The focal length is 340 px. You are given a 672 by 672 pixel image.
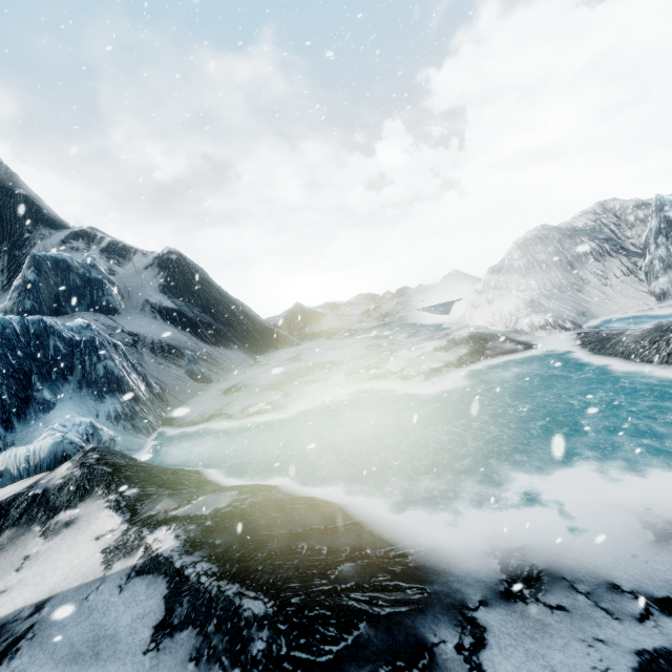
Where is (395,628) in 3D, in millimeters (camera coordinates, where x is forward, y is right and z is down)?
(3361, 593, 2925)

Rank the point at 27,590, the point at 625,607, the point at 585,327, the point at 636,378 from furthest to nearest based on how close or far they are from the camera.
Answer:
the point at 585,327, the point at 636,378, the point at 27,590, the point at 625,607

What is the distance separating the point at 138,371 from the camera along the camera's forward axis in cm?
1659

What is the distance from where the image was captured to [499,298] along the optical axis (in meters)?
18.9

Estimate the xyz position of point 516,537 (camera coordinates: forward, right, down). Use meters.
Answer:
(4.69, 2.51, 2.81)

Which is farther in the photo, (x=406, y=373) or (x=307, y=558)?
(x=406, y=373)

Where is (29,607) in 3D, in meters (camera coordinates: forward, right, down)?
(4.54, -4.14, 3.67)

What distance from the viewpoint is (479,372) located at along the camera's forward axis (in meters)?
12.3

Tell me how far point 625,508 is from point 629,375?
20.2 feet

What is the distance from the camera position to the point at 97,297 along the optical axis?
70.9 feet

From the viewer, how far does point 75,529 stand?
6090mm

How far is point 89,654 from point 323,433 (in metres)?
7.26

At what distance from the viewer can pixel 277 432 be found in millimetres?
11227

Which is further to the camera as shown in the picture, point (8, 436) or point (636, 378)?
point (8, 436)

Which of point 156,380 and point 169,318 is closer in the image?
point 156,380

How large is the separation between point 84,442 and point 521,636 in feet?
39.6

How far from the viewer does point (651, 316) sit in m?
14.5

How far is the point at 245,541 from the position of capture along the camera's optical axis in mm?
4742

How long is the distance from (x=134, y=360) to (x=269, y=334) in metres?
12.3

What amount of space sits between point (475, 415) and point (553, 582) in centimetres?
556

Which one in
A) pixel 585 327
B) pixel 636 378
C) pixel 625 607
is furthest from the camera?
pixel 585 327

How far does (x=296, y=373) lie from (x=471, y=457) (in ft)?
34.4

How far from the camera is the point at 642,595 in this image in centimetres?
342
